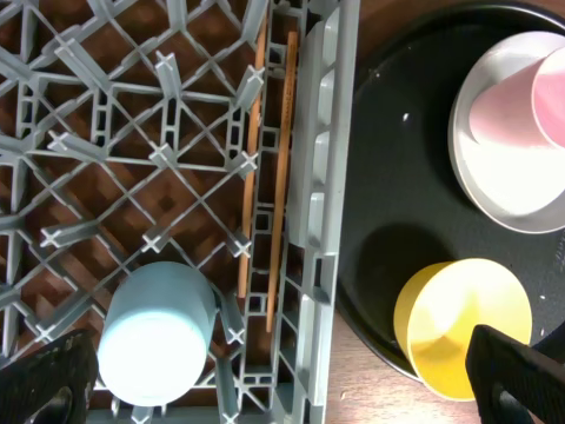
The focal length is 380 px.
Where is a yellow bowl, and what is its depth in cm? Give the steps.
Pixel: (465, 293)
Edges: (414, 368), (507, 271)
Span in the image = √((507 - 414)² + (368 - 271)²) = 134 px
True span ≈ 11.5 cm
Distance = focal length · true span / span in the image = 380 · 11.5 / 134 = 32.6 cm
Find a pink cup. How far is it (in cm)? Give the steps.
Pixel: (551, 106)
Edges: (541, 145), (547, 57)
Span in the image = √((547 - 541)² + (145 - 57)²) = 88 px
True span ≈ 6.3 cm
Distance = focal length · true span / span in the image = 380 · 6.3 / 88 = 27.2 cm
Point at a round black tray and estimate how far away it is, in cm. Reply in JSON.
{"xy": [416, 225], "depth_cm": 35.6}
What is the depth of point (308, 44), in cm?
28.8
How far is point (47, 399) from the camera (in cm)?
7.7
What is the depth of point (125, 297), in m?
0.228
